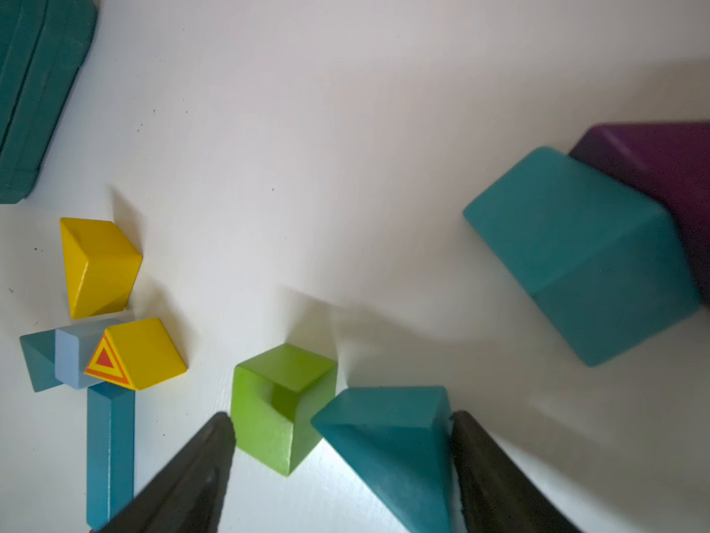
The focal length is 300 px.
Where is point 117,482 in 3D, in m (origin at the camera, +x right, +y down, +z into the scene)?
(-0.149, 0.125, 0.178)

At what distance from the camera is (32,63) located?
17.8 cm

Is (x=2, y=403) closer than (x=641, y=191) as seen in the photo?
No

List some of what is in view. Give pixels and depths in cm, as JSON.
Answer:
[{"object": "green cube", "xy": [279, 406], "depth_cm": 10.2}, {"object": "teal wedge", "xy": [388, 443], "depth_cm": 8.7}]

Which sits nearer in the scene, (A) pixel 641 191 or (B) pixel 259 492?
(A) pixel 641 191

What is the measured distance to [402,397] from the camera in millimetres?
105

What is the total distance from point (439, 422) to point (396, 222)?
63 millimetres

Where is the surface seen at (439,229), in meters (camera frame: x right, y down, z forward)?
(0.029, -0.012, 0.107)

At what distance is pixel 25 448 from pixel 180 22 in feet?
1.119

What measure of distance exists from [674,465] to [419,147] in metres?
0.112

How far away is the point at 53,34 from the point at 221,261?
0.617 ft

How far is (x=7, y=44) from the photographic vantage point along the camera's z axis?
6.56 inches

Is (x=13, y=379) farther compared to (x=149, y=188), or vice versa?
(x=13, y=379)

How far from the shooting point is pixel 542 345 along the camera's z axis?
98 millimetres

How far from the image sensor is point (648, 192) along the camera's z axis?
6.7cm

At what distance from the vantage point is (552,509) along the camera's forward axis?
6.6 cm

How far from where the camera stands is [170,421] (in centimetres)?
16.8

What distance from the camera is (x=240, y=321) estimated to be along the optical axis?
14.2 cm
